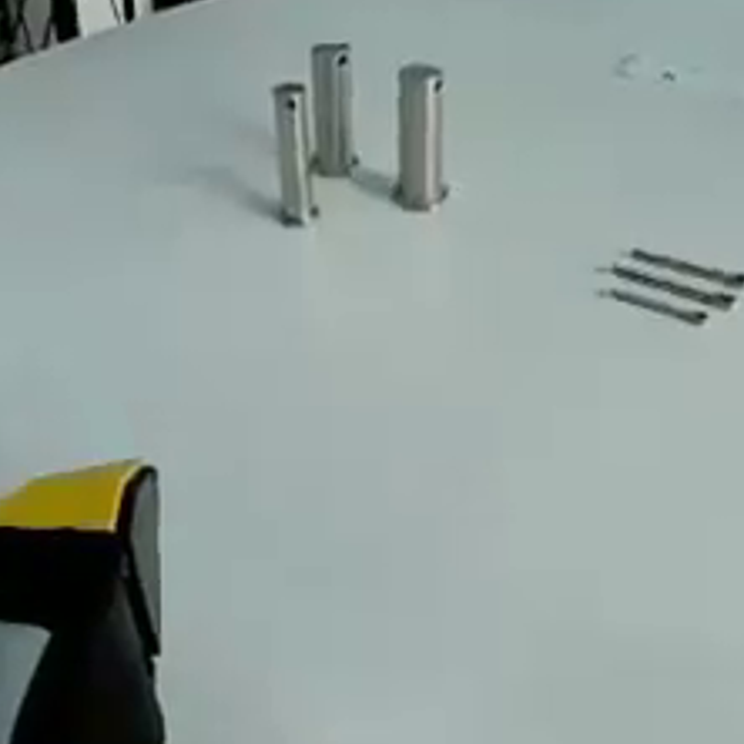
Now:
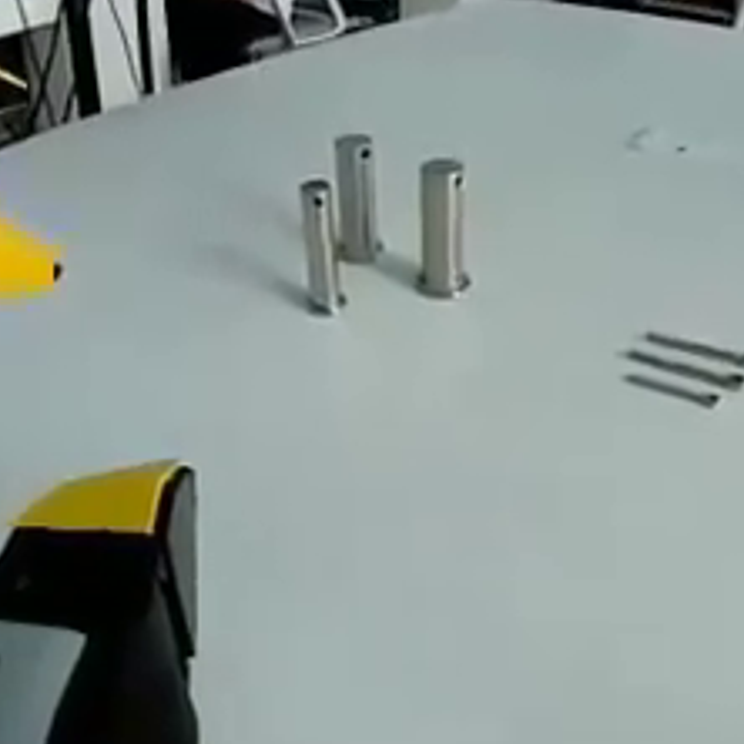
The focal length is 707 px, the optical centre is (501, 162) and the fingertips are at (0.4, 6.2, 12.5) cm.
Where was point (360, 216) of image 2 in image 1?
[336, 129]
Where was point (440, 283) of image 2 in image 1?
[417, 195]
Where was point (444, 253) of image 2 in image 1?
[421, 163]
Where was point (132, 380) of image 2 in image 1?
[95, 299]
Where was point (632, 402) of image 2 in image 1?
[614, 319]
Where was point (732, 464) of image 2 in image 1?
[718, 390]
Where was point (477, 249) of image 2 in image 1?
[453, 161]
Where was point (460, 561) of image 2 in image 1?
[434, 482]
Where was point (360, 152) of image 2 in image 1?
[337, 60]
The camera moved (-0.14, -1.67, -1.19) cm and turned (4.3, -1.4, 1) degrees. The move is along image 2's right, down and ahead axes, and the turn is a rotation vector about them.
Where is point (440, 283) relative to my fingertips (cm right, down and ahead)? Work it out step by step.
Same point in image 1: (417, 195)
Lens distortion: small
Without the rotation = (417, 195) rotated by (-4.3, 1.4, -1) degrees = (435, 250)
Parallax in y = 250 − 283 = -33 px
Pixels from centre = 250 − 162 = 88 px
Depth = (focal length × move down − pixels from centre × move ahead) / parallax = (707 × (-1.67) − 88 × (-1.19)) / (-33) = (-1180.69 − (-104.72)) / (-33) = -1075.97 / (-33) = 32.6 cm
Right of the camera = (x − centre x) × depth / focal length = (440 − 501) × 32.6 / 707 = -2.8 cm
Down from the camera = (y − centre y) × depth / focal length = (283 − 162) × 32.6 / 707 = 5.6 cm
From the fingertips = (right, down, depth) − fingertips = (-2.8, 5.6, 32.6) − (0.4, 6.2, 12.5) = (-3.2, -0.6, 20.1) cm
If I closed now, would that point be between the fingertips? no
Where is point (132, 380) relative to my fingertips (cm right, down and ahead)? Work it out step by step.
Same point in image 1: (95, 299)
Lens distortion: too large to triangulate
Estimated depth ≈ 25.8 cm
Right of the camera ≈ -15.5 cm
Down from the camera ≈ 9.2 cm
From the fingertips = (right, down, depth) − fingertips = (-15.5, 9.2, 25.8) − (0.4, 6.2, 12.5) = (-15.9, 3.0, 13.3) cm
If I closed now, would that point be between the fingertips? no
